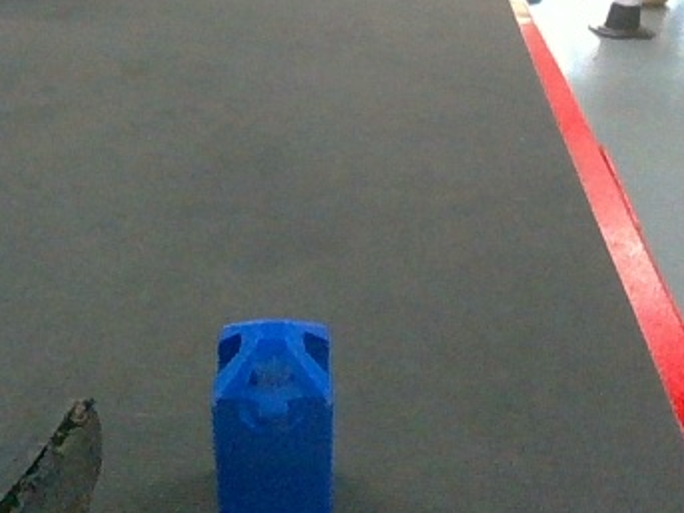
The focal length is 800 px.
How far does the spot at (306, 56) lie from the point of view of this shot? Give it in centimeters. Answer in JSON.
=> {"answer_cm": 89.9}
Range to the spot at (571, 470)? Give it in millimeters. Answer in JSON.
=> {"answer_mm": 377}
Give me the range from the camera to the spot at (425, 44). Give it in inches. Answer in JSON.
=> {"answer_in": 37.6}
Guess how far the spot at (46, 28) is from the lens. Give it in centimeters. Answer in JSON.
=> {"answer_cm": 96.1}
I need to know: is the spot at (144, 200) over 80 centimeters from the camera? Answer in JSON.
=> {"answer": false}
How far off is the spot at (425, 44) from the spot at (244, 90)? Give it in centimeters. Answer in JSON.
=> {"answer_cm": 26.4}
